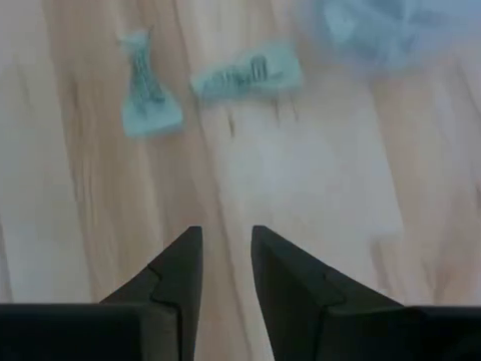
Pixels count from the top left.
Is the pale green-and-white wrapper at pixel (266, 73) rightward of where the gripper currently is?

yes

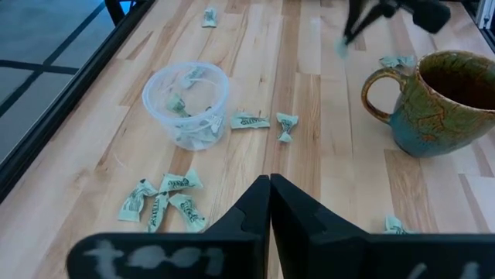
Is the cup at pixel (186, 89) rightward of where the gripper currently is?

no

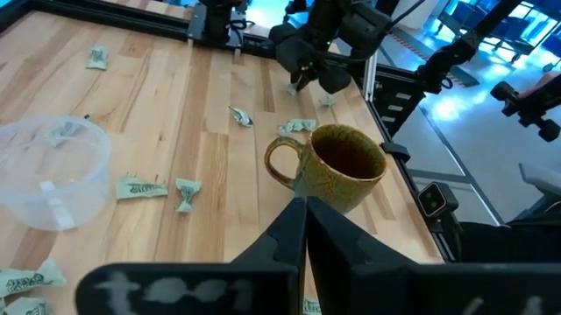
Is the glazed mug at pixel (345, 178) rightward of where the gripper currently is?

yes

